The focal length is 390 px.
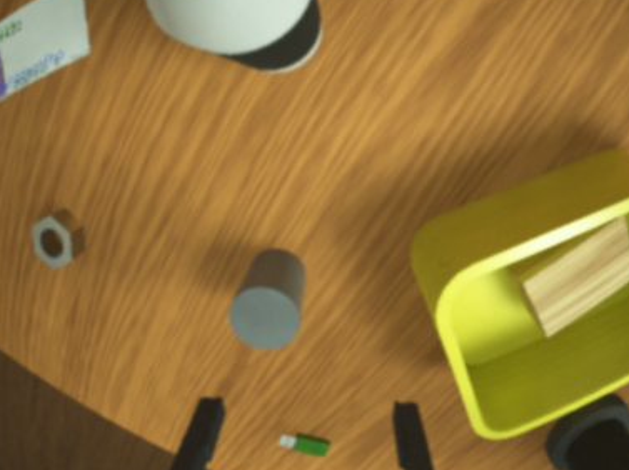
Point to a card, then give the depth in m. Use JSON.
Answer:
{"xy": [37, 39], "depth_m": 0.183}

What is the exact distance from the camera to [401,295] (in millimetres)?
230

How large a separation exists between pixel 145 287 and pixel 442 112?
20.5cm

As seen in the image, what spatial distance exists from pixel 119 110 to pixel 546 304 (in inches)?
10.34

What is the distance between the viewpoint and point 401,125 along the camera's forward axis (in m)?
0.198

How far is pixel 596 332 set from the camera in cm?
20.8

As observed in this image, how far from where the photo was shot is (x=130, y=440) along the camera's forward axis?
1.136 meters

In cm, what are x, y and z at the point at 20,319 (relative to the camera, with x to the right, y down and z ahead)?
(-24.0, 5.7, 25.2)

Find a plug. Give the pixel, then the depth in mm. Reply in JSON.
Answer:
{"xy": [306, 444], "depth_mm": 268}

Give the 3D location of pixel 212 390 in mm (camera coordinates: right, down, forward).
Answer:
(-75, 111, 263)

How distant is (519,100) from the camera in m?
0.188

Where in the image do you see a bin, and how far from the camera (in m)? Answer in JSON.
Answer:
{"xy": [606, 335], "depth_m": 0.201}

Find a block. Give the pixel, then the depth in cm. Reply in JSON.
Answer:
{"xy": [574, 274], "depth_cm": 18.1}

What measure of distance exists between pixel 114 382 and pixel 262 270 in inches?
7.02

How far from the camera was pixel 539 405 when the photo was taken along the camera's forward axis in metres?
0.185

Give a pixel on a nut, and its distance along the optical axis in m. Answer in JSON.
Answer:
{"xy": [50, 242], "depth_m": 0.221}

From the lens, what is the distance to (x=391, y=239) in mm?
219

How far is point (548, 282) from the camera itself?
184 mm

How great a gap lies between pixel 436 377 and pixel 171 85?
24.9cm

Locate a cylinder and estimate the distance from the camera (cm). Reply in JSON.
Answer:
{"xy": [269, 300], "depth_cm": 17.9}
